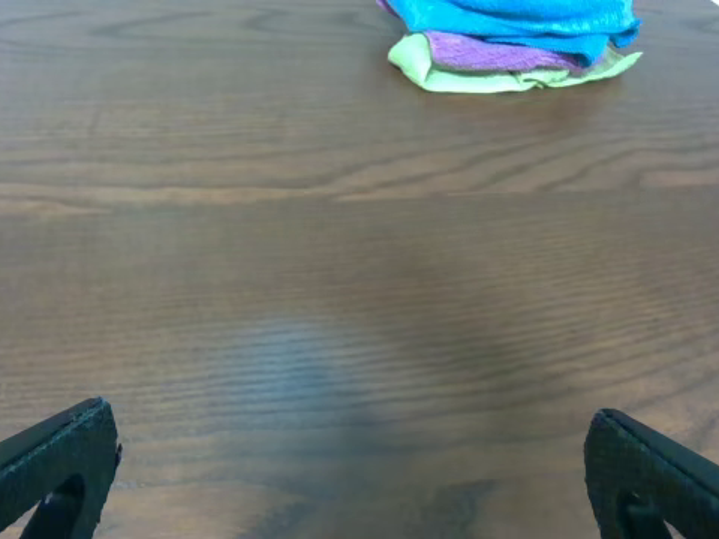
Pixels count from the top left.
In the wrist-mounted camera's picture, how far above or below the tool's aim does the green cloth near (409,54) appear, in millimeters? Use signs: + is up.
65
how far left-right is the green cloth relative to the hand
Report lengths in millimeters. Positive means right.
49
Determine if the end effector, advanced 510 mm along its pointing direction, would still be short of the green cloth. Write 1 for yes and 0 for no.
0
